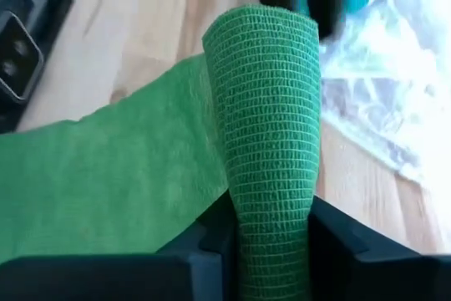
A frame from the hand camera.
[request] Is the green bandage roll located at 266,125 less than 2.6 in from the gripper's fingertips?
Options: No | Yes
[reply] Yes
